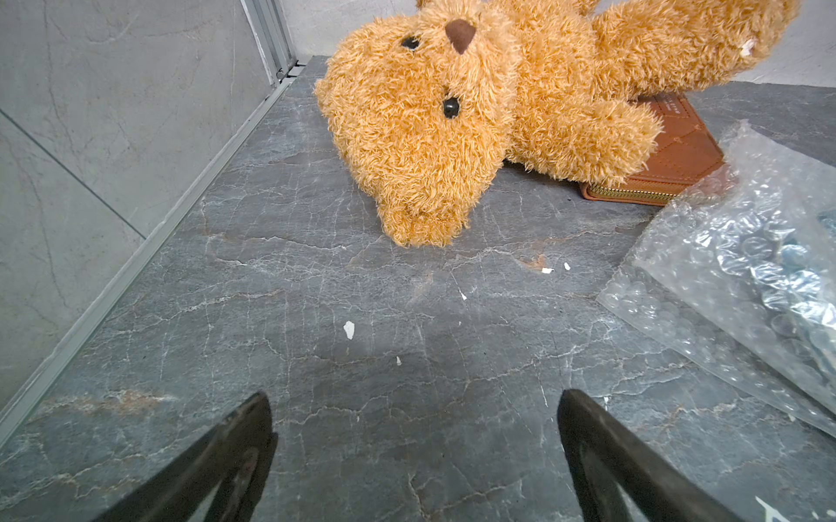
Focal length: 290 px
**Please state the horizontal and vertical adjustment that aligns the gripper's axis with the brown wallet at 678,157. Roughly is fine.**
Right 19 centimeters / up 5 centimeters

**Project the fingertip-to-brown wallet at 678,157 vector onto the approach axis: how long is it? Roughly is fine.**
~16 centimeters

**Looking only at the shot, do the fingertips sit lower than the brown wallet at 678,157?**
Yes

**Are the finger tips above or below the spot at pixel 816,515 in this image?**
Above

